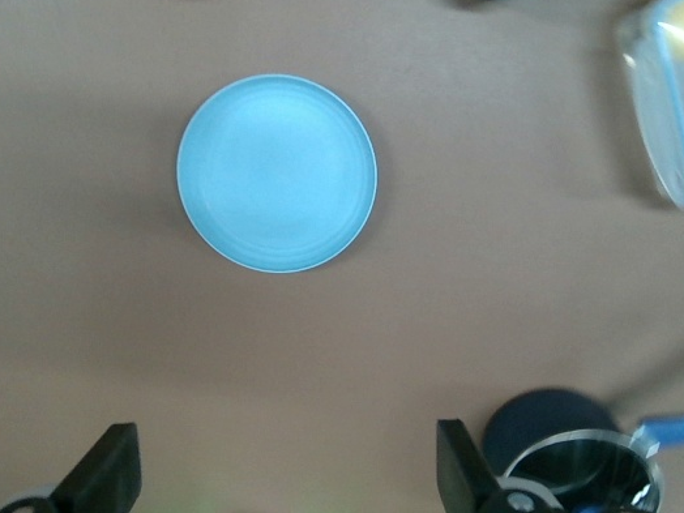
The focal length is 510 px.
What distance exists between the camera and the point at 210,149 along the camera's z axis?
510mm

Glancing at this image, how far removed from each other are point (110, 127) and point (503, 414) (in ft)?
1.770

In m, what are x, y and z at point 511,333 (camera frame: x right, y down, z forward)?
(0.190, 0.086, 0.577)

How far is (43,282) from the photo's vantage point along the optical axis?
0.566 m

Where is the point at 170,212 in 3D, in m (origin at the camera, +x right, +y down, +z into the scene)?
(-0.185, -0.048, 0.538)

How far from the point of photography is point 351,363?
1.948 ft

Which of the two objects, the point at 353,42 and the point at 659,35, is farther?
the point at 353,42

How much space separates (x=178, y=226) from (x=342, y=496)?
1.323 ft

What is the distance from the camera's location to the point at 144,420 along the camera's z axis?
625 mm

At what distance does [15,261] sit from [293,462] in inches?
16.16

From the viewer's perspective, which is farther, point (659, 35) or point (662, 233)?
point (662, 233)

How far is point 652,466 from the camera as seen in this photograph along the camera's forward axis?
0.540 meters

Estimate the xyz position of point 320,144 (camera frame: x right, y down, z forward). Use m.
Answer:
(-0.022, -0.114, 0.509)

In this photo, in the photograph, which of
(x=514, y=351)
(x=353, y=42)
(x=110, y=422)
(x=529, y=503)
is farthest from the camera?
(x=110, y=422)

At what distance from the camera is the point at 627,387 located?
0.597 metres

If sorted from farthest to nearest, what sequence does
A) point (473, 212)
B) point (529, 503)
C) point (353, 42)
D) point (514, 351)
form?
point (514, 351)
point (473, 212)
point (353, 42)
point (529, 503)

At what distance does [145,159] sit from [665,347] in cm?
60.7

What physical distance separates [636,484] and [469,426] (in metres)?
0.183

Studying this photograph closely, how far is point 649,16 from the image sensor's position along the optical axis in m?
0.416

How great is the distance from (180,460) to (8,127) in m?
0.443

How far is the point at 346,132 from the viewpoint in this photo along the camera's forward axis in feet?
1.653

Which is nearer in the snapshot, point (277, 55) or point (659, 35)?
point (659, 35)

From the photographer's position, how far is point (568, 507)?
1.997 feet
